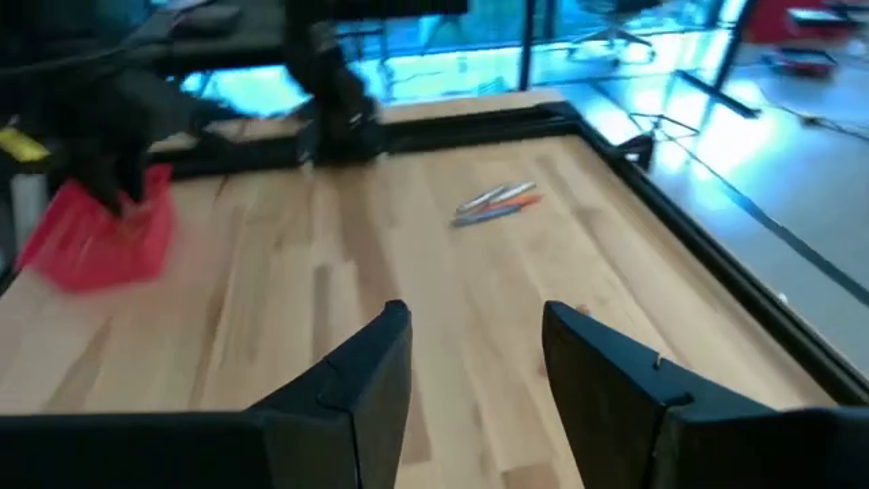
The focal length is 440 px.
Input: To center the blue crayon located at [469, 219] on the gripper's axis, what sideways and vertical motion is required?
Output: To center the blue crayon located at [469, 219] on the tool axis, the gripper moves 20 mm to the right and 103 mm down.
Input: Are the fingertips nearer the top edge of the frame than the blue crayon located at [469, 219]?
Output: No.
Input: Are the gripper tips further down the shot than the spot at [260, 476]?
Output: No.
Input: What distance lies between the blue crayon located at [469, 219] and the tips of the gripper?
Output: The fingertips are 424 mm from the blue crayon located at [469, 219].
